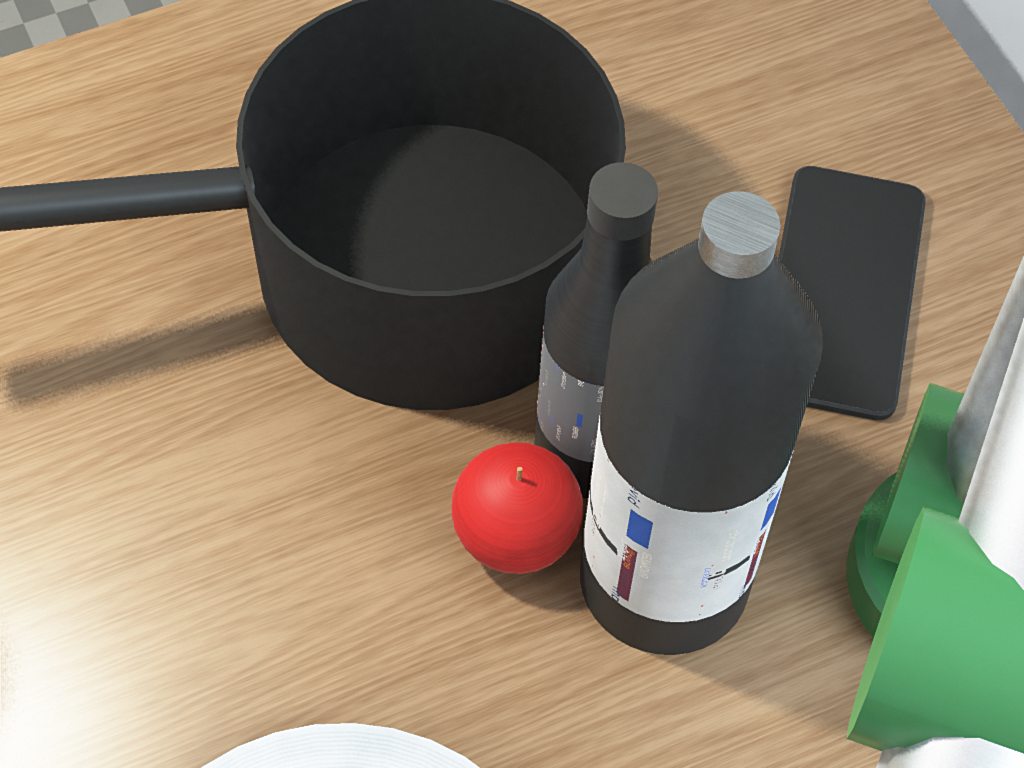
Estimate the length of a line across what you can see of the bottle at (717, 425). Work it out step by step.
Real size ~ 8.5 cm
Endpoints: (601, 409), (796, 436)
Size in the image = sqrt((796 - 601)**2 + (436 - 409)**2) = 197 px
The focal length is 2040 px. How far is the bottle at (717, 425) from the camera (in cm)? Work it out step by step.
Depth = focal length * real size / size in the image = 2040 * 8.5 / 197 = 88.0 cm
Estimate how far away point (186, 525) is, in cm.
105.5
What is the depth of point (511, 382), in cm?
109.0
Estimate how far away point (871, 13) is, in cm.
125.0
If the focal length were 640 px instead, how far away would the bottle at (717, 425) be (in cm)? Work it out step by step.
Depth = focal length * real size / size in the image = 640 * 8.5 / 197 = 27.6 cm
